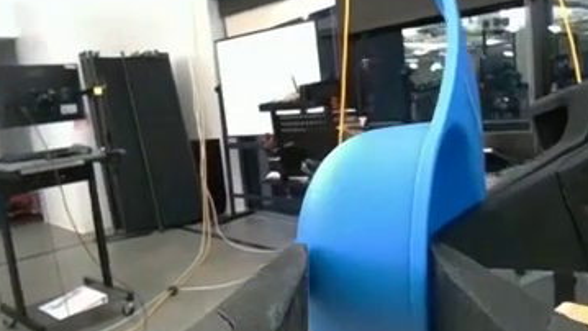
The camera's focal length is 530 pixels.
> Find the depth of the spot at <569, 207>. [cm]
The spot at <569, 207> sits about 13.3 cm away.
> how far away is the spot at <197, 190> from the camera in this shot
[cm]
Depth: 414.8 cm.
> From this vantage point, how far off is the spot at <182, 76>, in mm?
Looks like 4367 mm.
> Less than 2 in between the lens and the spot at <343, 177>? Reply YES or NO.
NO
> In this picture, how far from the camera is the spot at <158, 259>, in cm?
The camera is 377.2 cm from the spot at <158, 259>.
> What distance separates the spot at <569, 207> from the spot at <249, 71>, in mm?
Approximately 3572 mm.
